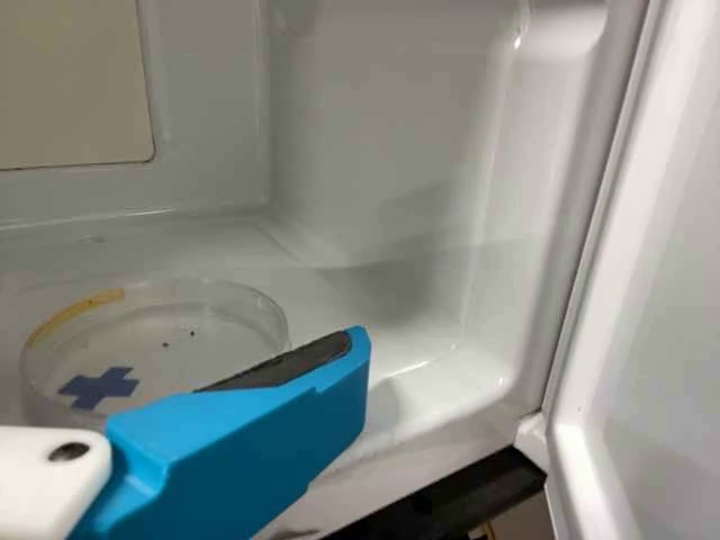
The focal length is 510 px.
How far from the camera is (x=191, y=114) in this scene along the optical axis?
31.6 centimetres

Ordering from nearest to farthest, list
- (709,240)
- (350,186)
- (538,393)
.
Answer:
(709,240) < (538,393) < (350,186)

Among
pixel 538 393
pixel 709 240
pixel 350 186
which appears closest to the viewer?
pixel 709 240

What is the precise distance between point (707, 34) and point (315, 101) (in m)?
0.201

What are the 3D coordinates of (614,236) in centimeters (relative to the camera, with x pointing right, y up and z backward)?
(7.9, 1.0, -15.8)

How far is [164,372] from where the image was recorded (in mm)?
189

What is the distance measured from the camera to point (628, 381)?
0.523ft

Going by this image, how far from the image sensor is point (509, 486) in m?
0.194

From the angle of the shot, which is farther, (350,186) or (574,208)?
(350,186)

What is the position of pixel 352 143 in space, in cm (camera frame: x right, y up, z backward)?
(-0.4, 6.6, -26.6)

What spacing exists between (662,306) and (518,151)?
0.069 meters

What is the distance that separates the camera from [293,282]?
0.890 feet

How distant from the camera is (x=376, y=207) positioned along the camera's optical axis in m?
0.258

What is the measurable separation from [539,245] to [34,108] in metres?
0.275

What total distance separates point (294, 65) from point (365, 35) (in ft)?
0.240

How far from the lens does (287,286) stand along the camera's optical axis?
0.267 m

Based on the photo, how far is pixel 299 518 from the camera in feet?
0.512

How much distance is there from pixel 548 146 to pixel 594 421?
0.094 meters

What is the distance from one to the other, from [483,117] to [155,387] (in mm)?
155

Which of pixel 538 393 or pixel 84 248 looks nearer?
pixel 538 393

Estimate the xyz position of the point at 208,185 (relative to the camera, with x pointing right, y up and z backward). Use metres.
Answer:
(-0.101, 0.056, -0.338)

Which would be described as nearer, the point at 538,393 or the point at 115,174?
the point at 538,393

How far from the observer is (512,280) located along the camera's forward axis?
0.627 ft
